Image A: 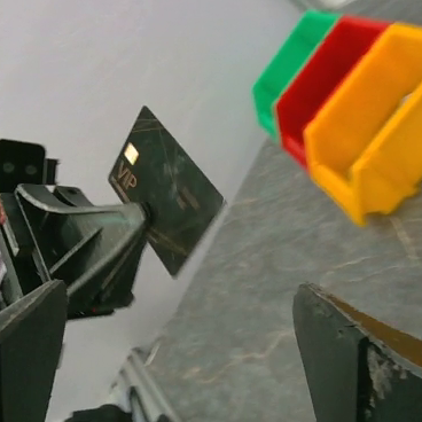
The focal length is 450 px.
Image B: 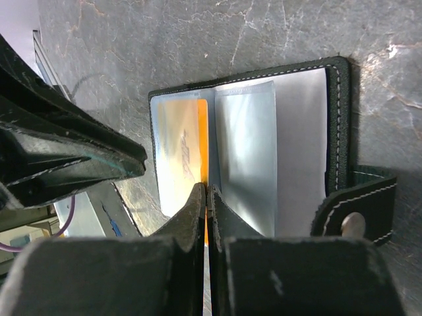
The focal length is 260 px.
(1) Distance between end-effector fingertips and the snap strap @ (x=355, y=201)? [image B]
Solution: 8.4 cm
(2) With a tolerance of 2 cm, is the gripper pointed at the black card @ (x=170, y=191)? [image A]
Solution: no
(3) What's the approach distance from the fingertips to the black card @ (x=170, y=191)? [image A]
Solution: 8.9 cm
